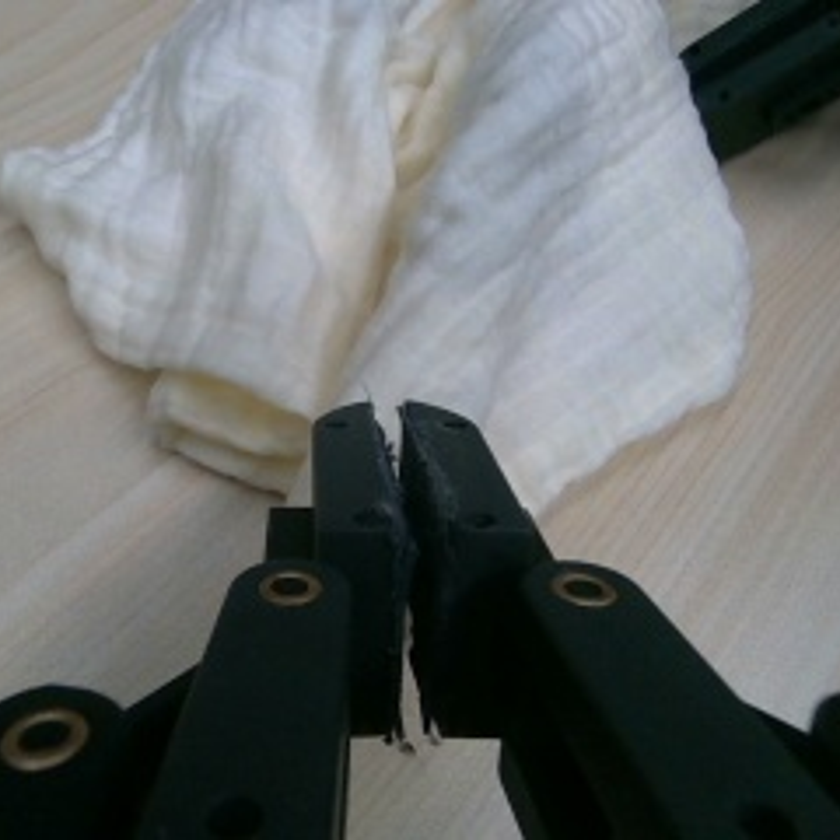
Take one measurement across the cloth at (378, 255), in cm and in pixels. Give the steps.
True span ≈ 16.2 cm
Edge pixels: (43, 255), (743, 255)
Span in the image = 743 − 43 = 700 px
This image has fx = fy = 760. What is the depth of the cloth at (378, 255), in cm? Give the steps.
Depth = focal length × true span ÷ span in the image = 760 × 16.2 ÷ 700 = 17.6 cm
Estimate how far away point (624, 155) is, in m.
0.175
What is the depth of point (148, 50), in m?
0.212
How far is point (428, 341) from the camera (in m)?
0.142
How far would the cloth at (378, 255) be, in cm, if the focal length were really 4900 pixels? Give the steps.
Depth = focal length × true span ÷ span in the image = 4900 × 16.2 ÷ 700 = 113.4 cm
